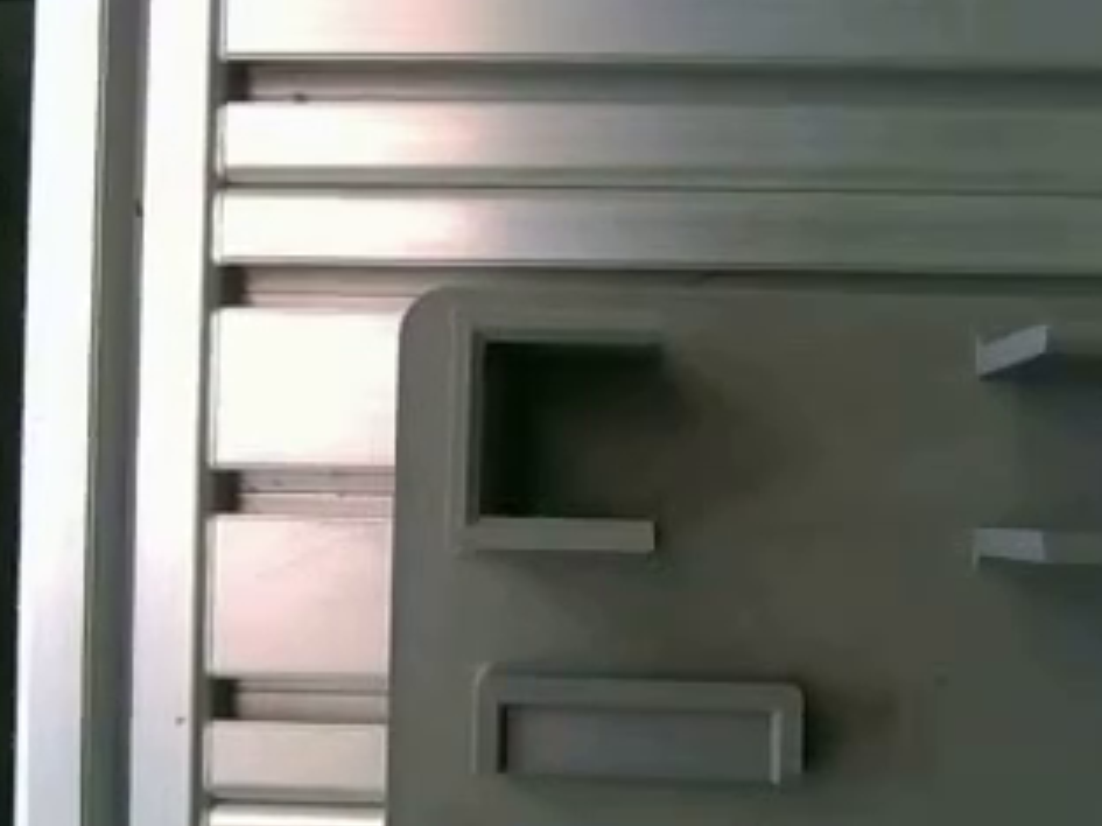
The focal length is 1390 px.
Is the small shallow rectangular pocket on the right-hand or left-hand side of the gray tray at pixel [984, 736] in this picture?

left

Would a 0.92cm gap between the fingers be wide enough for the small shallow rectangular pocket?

nope

